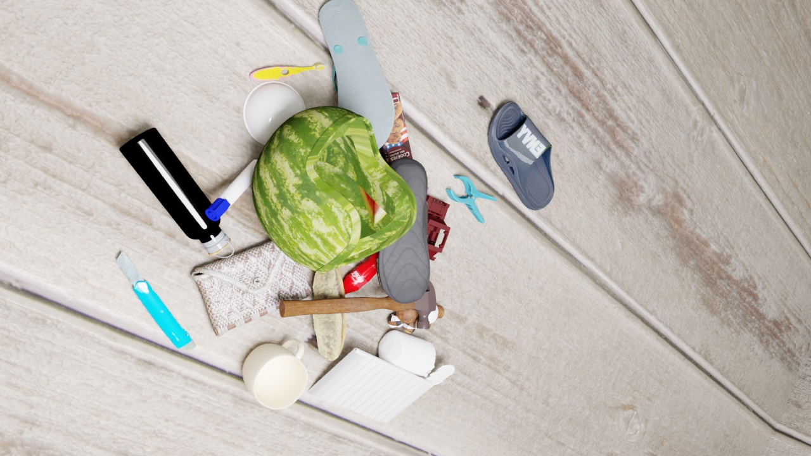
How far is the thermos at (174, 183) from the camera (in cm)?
90.7
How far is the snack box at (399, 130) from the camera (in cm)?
109.1
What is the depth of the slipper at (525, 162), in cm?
125.1
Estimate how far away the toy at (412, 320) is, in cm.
118.7
